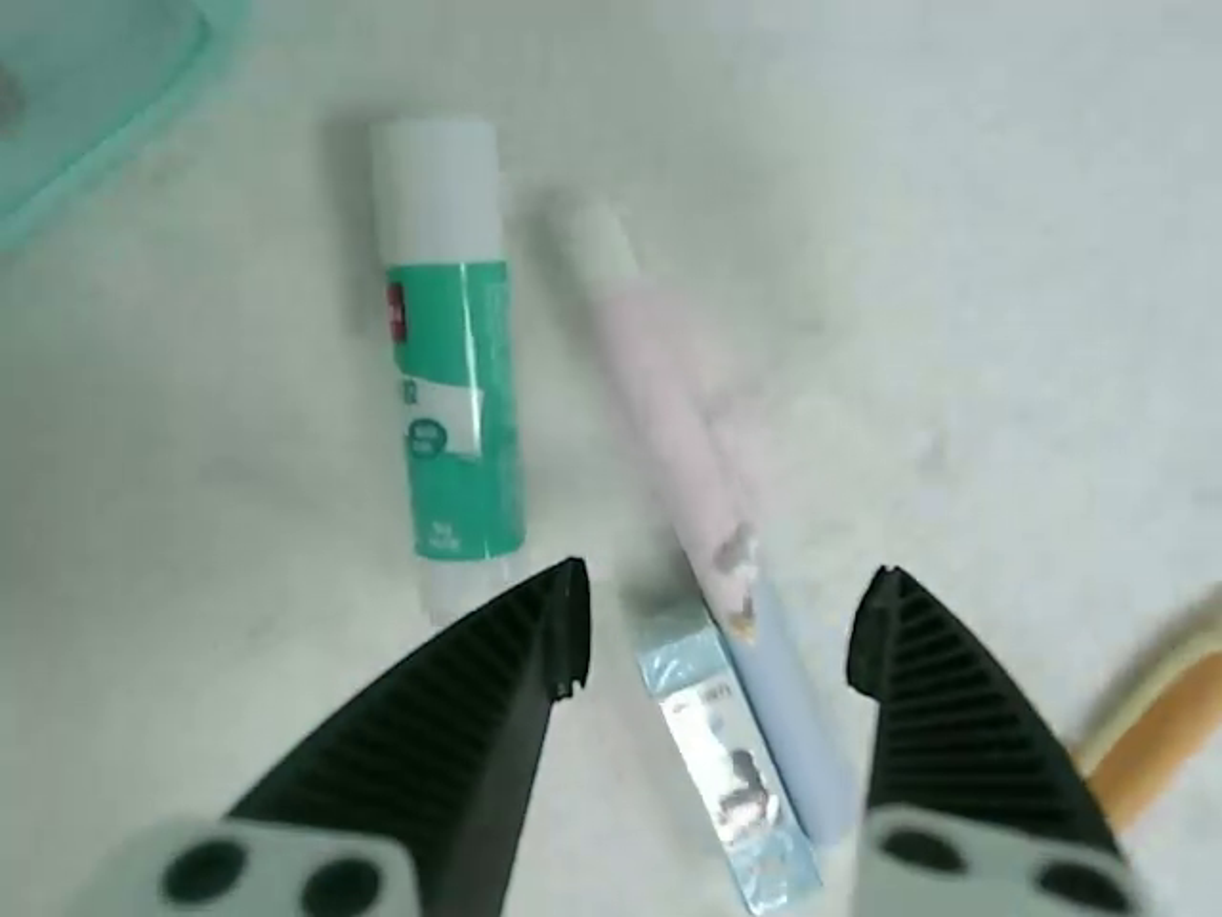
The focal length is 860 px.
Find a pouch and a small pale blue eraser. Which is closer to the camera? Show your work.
Pouch: at (86, 86), depth: about 14.5 cm
Small pale blue eraser: at (730, 772), depth: about 17.2 cm
Compare the depths: 14.5 < 17.2
Closer to the camera: pouch
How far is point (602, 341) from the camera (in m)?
0.159
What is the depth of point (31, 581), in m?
0.165
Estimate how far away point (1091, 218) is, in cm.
16.7
